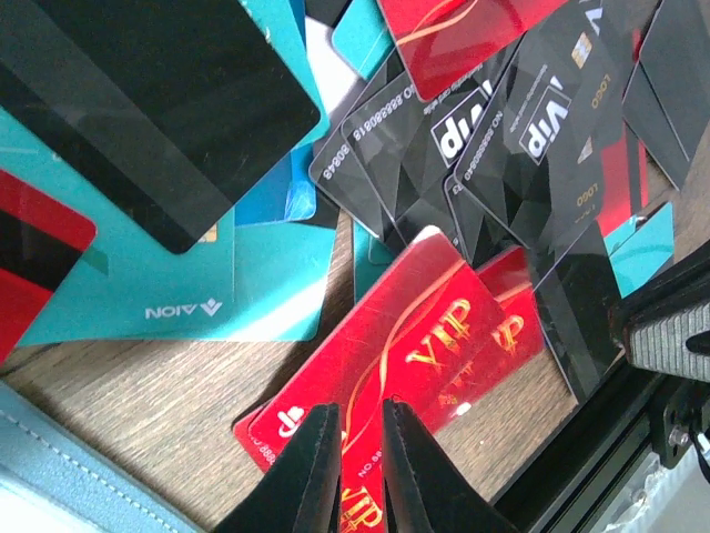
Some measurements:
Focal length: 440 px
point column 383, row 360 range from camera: 144 mm
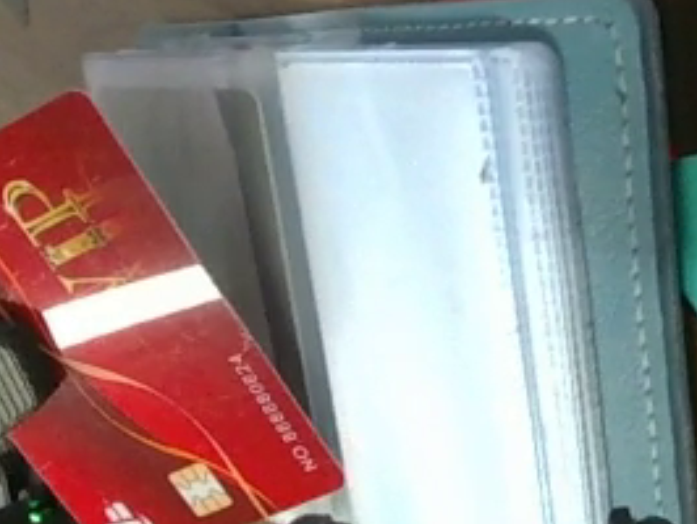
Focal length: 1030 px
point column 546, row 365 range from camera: 127 mm
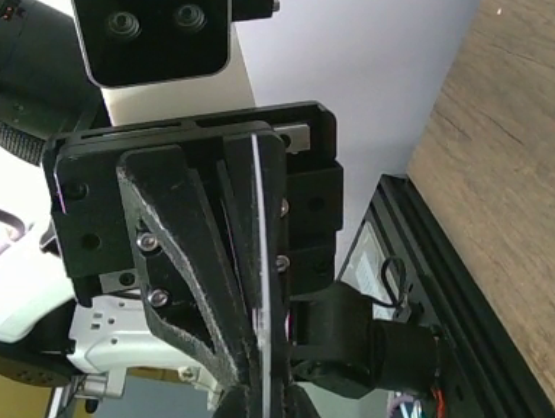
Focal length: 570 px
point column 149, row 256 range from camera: 174 mm
